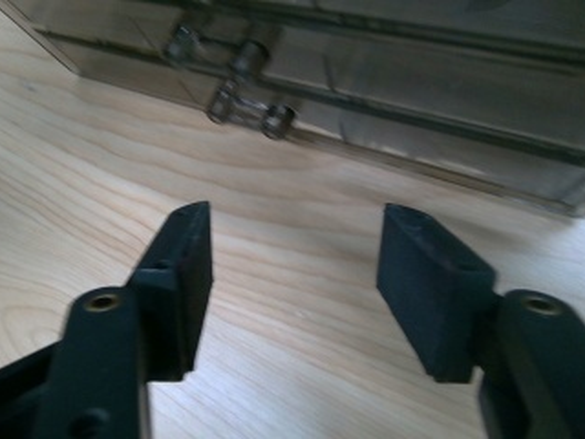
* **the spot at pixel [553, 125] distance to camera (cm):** 10.0
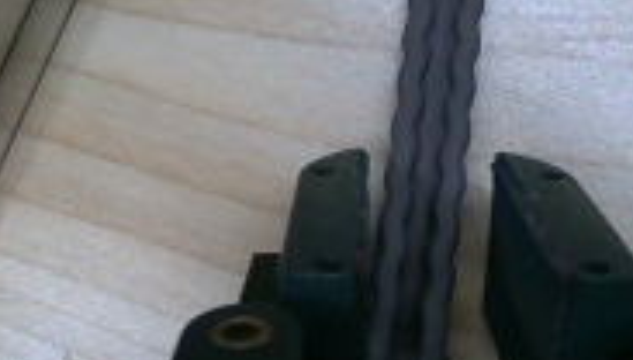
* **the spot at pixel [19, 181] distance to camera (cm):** 11.8
